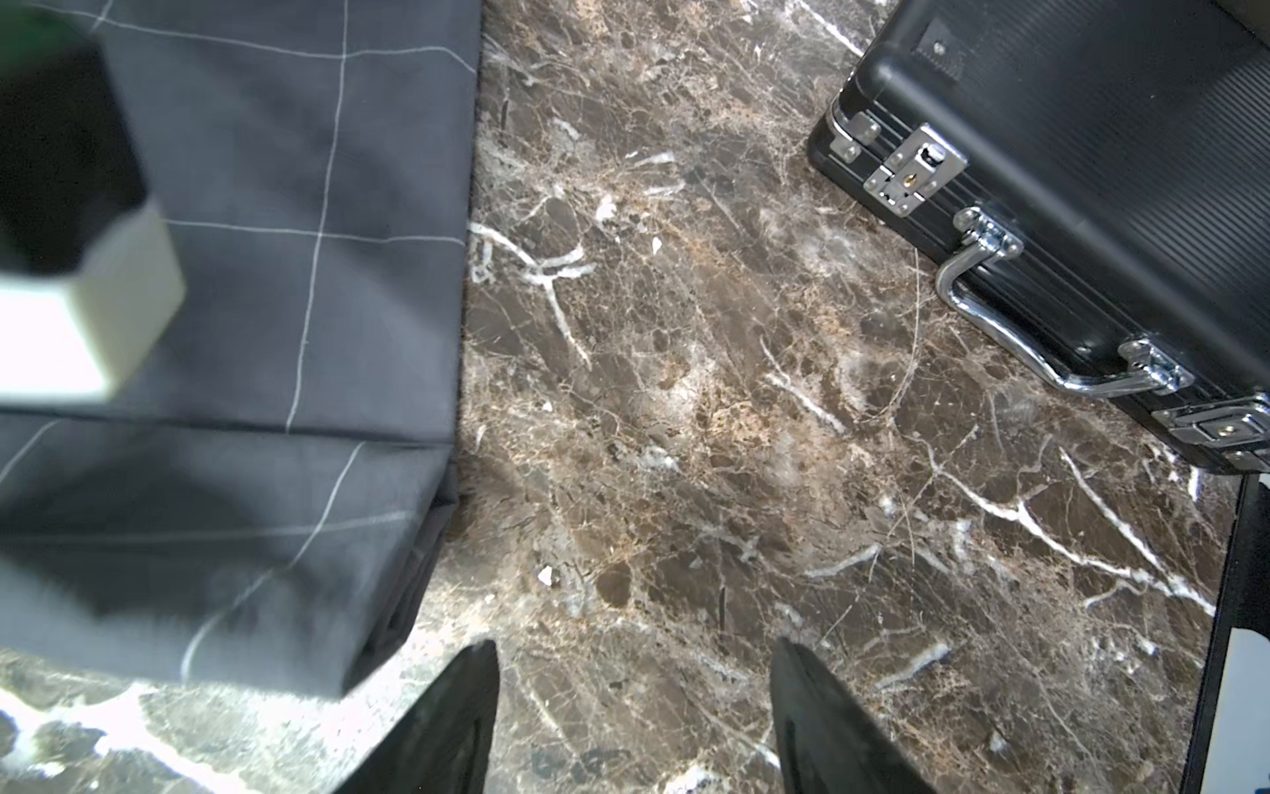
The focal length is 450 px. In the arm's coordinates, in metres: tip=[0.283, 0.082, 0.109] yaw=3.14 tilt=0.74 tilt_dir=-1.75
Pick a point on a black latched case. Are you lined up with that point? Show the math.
Black latched case: pixel (1052, 136)
Where the gripper would land if lowered straight down: (594, 597)
Offset right in the image ≈ 0.201 m
Offset up in the image ≈ 0.192 m
Image right, in the arm's axes = (cos(yaw), sin(yaw)) = (cos(3.14), sin(3.14)) = (-1.000, 0.002)
Image up, in the arm's axes = (-sin(yaw), cos(yaw)) = (-0.002, -1.000)
Move = offset right × image right + offset up × image up = 0.201 × (-1.000, 0.002) + 0.192 × (-0.002, -1.000) = (-0.201, -0.192) m
Target = tip + move = (0.283, 0.082) + (-0.201, -0.192) = (0.082, -0.110) m
Length of the move = √((-0.201)² + (-0.192)²) = 0.278 m
Lined up (within 0.02 m)? 0.278 ≥ 0.02, so no
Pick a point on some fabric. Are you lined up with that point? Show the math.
Fabric: pixel (301, 191)
Where the gripper would land if lowered straight down: (594, 597)
Offset right in the image ≈ -0.138 m
Offset up in the image ≈ 0.163 m
Image right, in the arm's axes = (cos(yaw), sin(yaw)) = (cos(3.14), sin(3.14)) = (-1.000, 0.002)
Image up, in the arm's axes = (-sin(yaw), cos(yaw)) = (-0.002, -1.000)
Move = offset right × image right + offset up × image up = -0.138 × (-1.000, 0.002) + 0.163 × (-0.002, -1.000) = (0.138, -0.163) m
Target = tip + move = (0.283, 0.082) + (0.138, -0.163) = (0.421, -0.081) m
Length of the move = √(0.138² + (-0.163)²) = 0.214 m
Lined up (within 0.02 m)? 0.214 ≥ 0.02, so no
